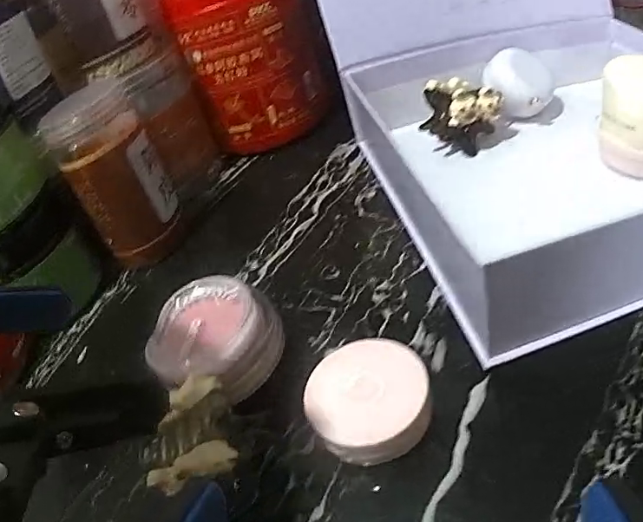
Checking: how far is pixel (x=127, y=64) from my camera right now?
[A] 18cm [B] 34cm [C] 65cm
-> [B] 34cm
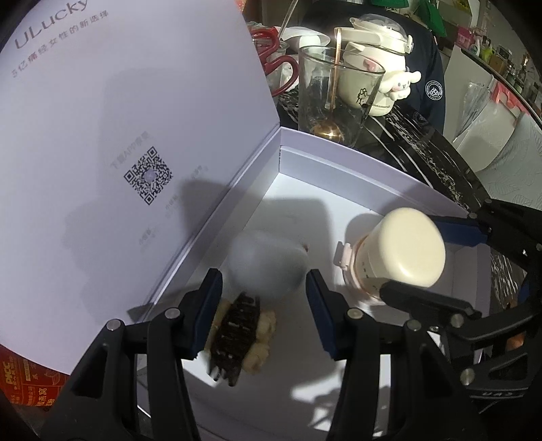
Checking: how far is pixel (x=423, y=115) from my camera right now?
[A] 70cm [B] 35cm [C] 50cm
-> [B] 35cm
